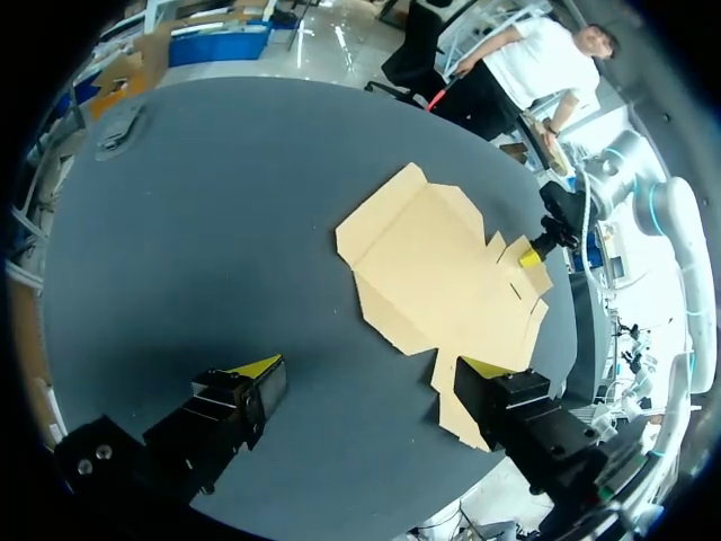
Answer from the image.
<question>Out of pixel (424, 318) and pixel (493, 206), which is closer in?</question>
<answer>pixel (424, 318)</answer>
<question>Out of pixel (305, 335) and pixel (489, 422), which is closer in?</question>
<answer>pixel (489, 422)</answer>
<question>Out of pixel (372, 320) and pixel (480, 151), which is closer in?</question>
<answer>pixel (372, 320)</answer>
